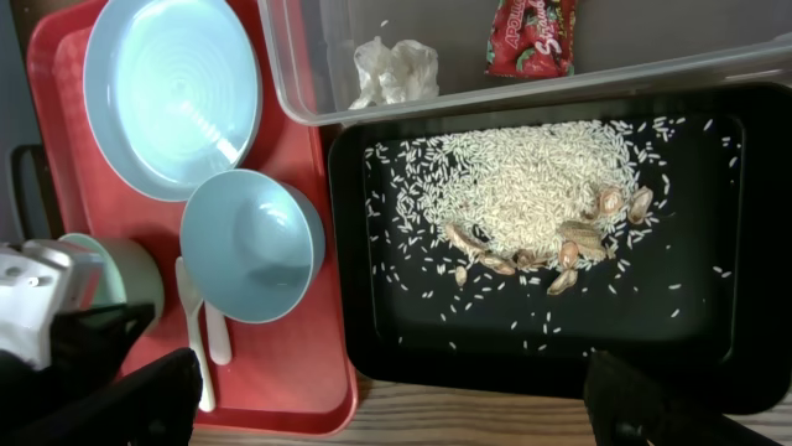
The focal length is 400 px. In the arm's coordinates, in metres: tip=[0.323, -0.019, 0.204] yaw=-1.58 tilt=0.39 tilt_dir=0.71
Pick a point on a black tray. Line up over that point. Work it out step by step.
Black tray: at (705, 351)
Where the gripper would land: (468, 231)
Offset right in the image ≈ 0.159 m
Offset up in the image ≈ -0.074 m
Image right, in the arm's axes = (cos(yaw), sin(yaw)) = (cos(-1.58), sin(-1.58)) = (-0.009, -1.000)
Image up, in the arm's axes = (-sin(yaw), cos(yaw)) = (1.000, -0.009)
Move = offset right · image right + offset up · image up = 0.159 · (-0.009, -1.000) + (-0.074) · (1.000, -0.009) = (-0.075, -0.158) m
Target = tip + move = (0.323, -0.019) + (-0.075, -0.158) = (0.248, -0.177) m
Distance to move = √((-0.075)² + (-0.158)²) = 0.175 m
Already lined up (within 0.02 m)? 0.175 ≥ 0.02, so no
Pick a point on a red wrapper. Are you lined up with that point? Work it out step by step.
Red wrapper: at (532, 36)
Where the gripper would land: (468, 231)
Offset right in the image ≈ 0.039 m
Offset up in the image ≈ 0.130 m
Image right, in the arm's axes = (cos(yaw), sin(yaw)) = (cos(-1.58), sin(-1.58)) = (-0.009, -1.000)
Image up, in the arm's axes = (-sin(yaw), cos(yaw)) = (1.000, -0.009)
Move = offset right · image right + offset up · image up = 0.039 · (-0.009, -1.000) + 0.130 · (1.000, -0.009) = (0.130, -0.040) m
Target = tip + move = (0.323, -0.019) + (0.130, -0.040) = (0.453, -0.059) m
Distance to move = √(0.130² + (-0.040)²) = 0.136 m
Lined up (within 0.02 m)? 0.136 ≥ 0.02, so no
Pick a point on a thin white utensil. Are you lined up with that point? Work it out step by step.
Thin white utensil: at (193, 336)
Where the gripper would land: (468, 231)
Offset right in the image ≈ -0.260 m
Offset up in the image ≈ -0.115 m
Image right, in the arm's axes = (cos(yaw), sin(yaw)) = (cos(-1.58), sin(-1.58)) = (-0.009, -1.000)
Image up, in the arm's axes = (-sin(yaw), cos(yaw)) = (1.000, -0.009)
Move = offset right · image right + offset up · image up = -0.260 · (-0.009, -1.000) + (-0.115) · (1.000, -0.009) = (-0.113, 0.261) m
Target = tip + move = (0.323, -0.019) + (-0.113, 0.261) = (0.210, 0.242) m
Distance to move = √((-0.113)² + 0.261²) = 0.284 m
Lined up (within 0.02 m)? 0.284 ≥ 0.02, so no
